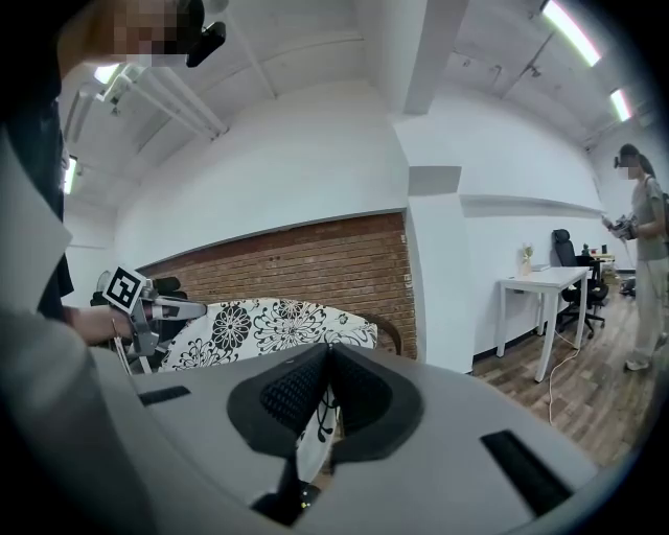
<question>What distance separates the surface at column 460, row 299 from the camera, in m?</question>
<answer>about 0.926 m</answer>
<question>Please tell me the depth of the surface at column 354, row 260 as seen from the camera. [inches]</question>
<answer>about 49.3 in</answer>
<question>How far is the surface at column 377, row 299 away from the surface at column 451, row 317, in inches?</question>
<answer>about 22.0 in</answer>
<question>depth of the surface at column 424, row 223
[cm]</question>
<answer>about 100.4 cm</answer>
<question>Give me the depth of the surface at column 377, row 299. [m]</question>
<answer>about 1.216 m</answer>
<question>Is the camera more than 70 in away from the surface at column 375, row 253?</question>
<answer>no</answer>
